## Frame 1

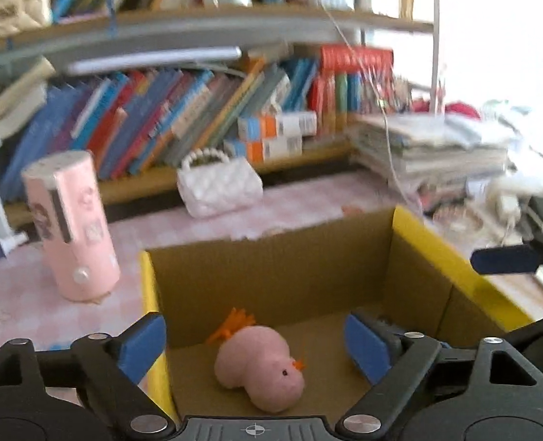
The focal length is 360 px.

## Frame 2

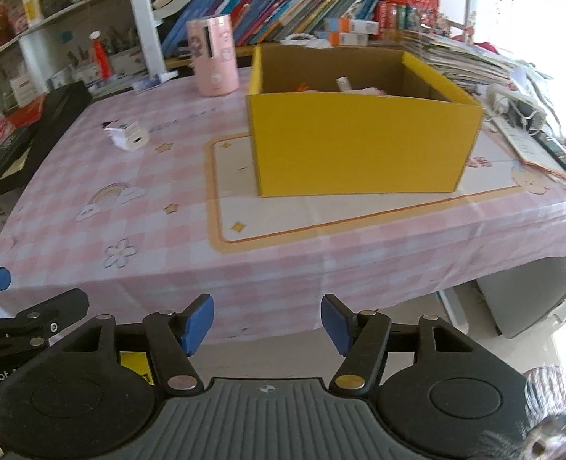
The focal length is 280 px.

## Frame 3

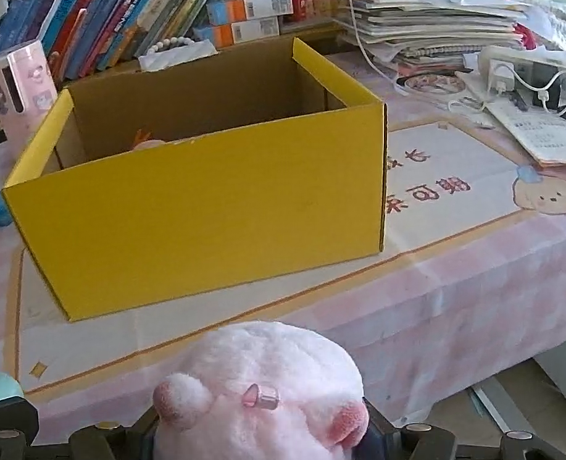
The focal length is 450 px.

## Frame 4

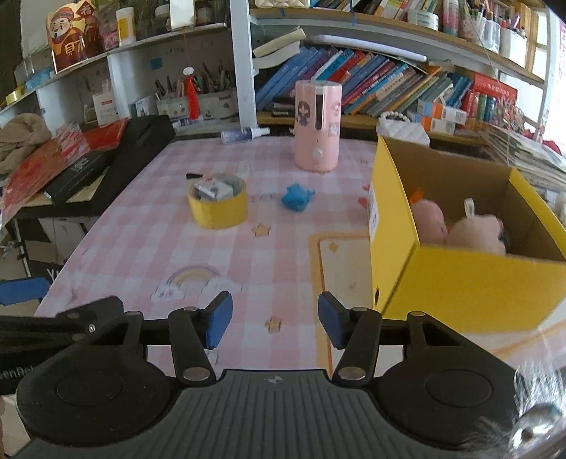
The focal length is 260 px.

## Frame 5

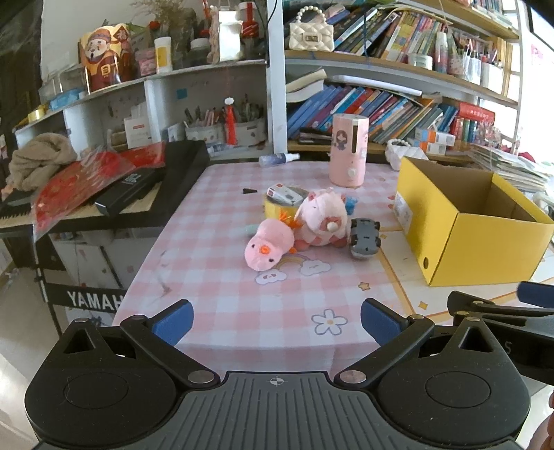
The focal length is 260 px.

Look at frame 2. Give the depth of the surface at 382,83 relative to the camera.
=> About 397 mm
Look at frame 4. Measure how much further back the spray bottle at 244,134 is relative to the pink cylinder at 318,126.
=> About 177 mm
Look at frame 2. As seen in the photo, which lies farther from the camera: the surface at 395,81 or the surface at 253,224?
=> The surface at 395,81
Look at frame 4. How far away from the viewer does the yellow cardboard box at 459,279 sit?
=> About 164 mm
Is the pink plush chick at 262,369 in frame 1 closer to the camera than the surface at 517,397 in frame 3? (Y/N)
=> Y
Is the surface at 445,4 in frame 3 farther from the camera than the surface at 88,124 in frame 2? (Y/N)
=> Y
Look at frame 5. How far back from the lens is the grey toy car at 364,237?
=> About 344 mm
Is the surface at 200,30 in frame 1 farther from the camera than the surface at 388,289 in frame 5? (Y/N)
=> Y
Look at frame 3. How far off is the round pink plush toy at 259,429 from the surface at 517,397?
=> About 1142 mm
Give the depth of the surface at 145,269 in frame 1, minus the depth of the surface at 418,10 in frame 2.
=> -345 mm
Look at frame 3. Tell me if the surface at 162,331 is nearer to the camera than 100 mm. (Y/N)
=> N
